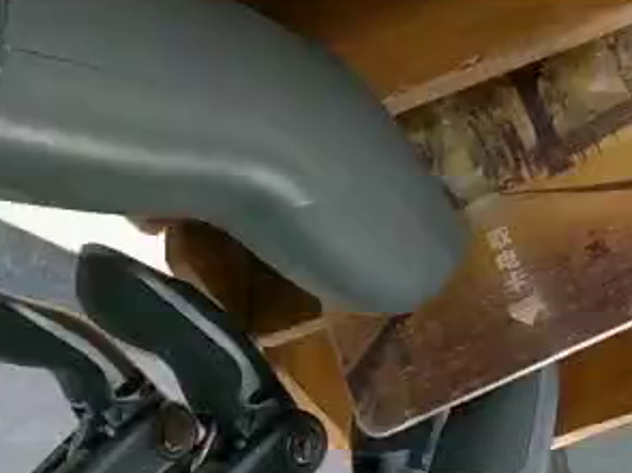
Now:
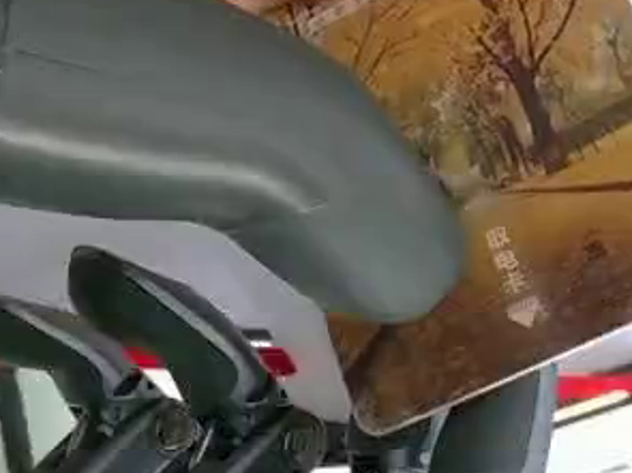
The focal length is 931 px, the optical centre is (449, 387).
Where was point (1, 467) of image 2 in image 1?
out of view
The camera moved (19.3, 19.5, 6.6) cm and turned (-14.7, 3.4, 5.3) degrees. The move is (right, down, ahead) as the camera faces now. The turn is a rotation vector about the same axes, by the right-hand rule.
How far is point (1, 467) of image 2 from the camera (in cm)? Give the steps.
Match in image 1: out of view, so can't triangulate
Estimated depth ≈ 338.2 cm
